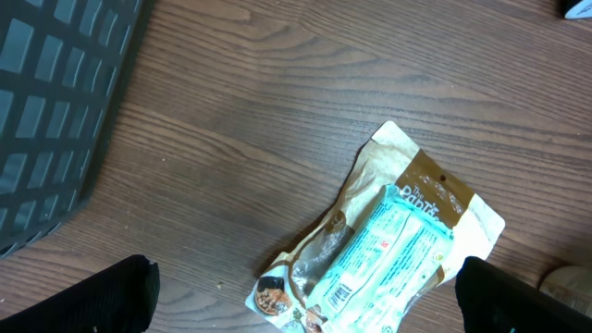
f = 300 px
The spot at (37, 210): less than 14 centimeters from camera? no
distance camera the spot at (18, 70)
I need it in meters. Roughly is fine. 0.16 meters
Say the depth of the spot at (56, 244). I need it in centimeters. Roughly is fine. 30 centimeters
